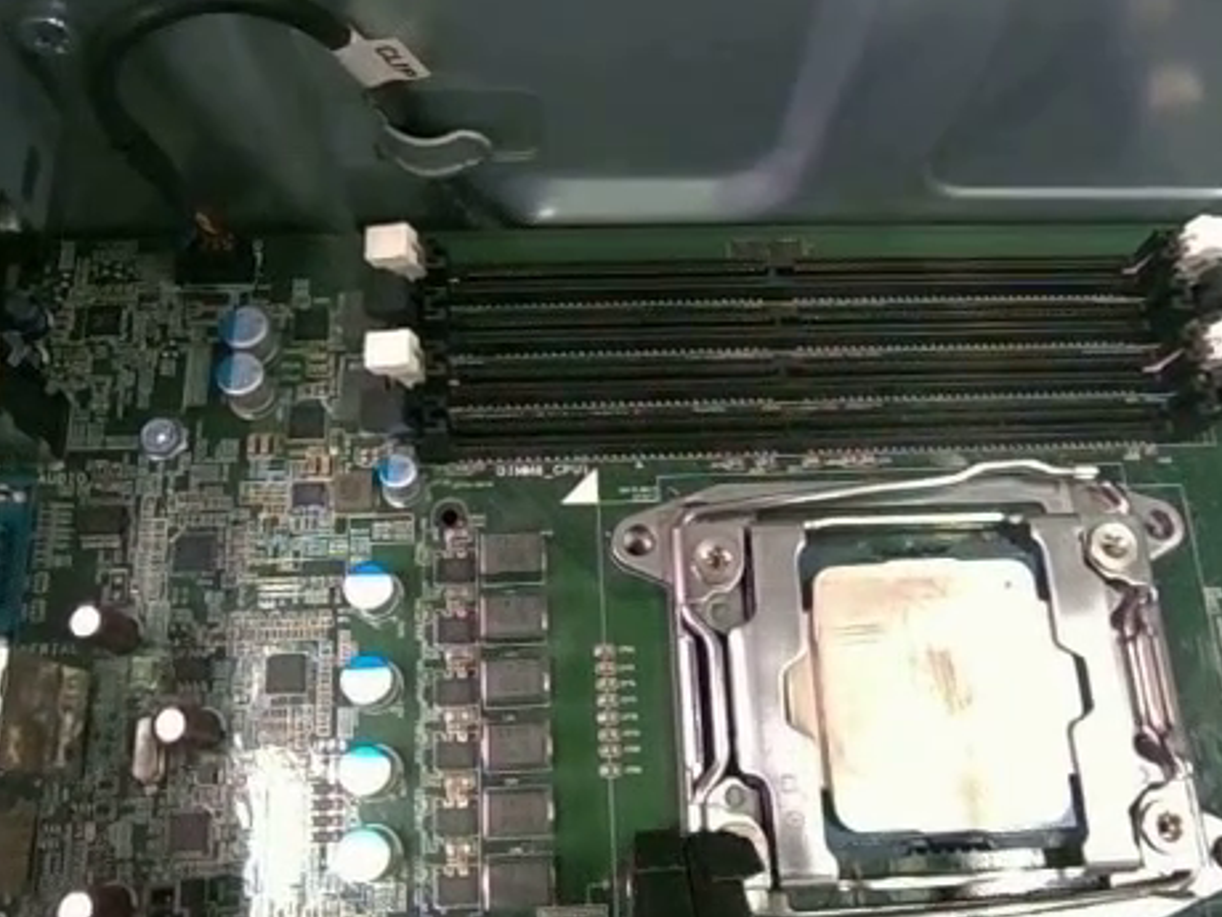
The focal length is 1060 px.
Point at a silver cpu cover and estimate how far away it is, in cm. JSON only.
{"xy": [931, 692], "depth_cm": 17.0}
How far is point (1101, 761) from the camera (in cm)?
16.9
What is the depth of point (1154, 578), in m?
0.187
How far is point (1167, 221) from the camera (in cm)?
21.0
